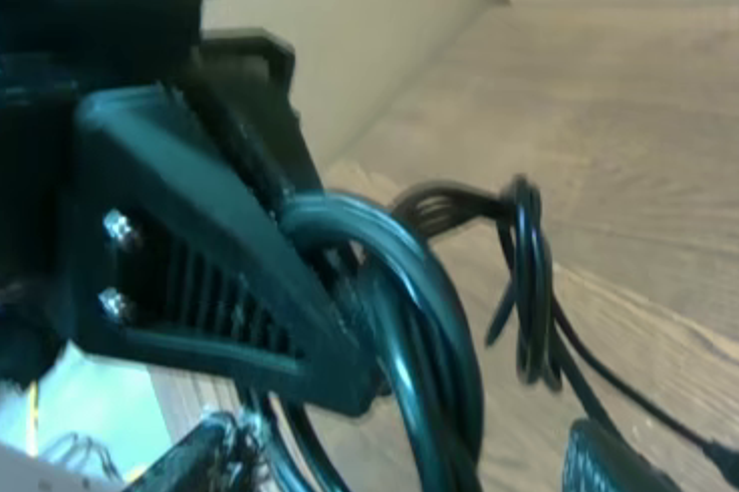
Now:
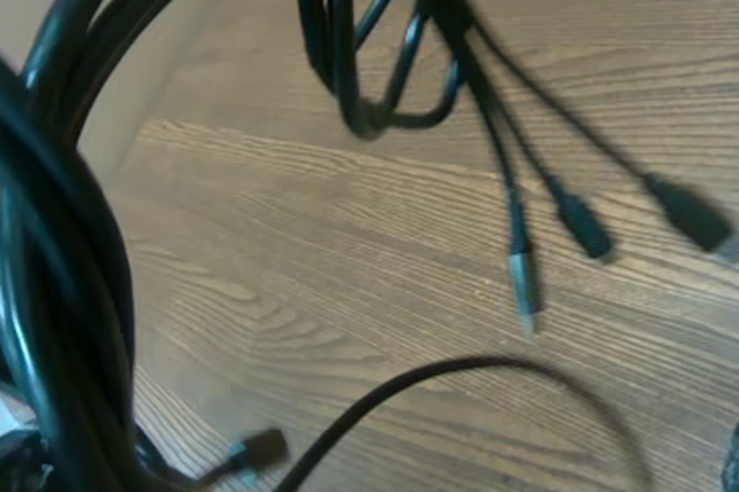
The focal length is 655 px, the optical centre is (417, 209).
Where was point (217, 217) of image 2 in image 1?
hidden
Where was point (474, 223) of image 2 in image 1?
[647, 360]
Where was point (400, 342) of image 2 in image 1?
[543, 454]
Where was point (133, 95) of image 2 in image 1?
[334, 135]
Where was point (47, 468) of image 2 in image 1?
on the gripper
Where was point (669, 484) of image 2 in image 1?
out of view
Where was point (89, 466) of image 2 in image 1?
on the gripper
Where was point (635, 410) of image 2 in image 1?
out of view
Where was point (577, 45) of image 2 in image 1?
out of view
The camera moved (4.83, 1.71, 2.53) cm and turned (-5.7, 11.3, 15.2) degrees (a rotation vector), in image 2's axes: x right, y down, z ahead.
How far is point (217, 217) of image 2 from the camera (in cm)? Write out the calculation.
Same point in image 1: hidden, so can't triangulate
Estimated depth: about 72.9 cm
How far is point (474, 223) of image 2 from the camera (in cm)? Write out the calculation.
Same point in image 1: (647, 360)
Lens distortion: small
With the camera's turn undone = (647, 360) rotated by (5.7, -11.3, -15.2) degrees = (530, 243)
Parallax in x = 530 - 474 = 56 px
Pixels from centre = 530 - 417 = 113 px
Depth = (focal length * move right - pixels from centre * move ahead) / parallax = (655 * 4.83 - 113 * 2.53) / 56 = (3163.65 - 285.89) / 56 = 2877.76 / 56 = 51.4 cm
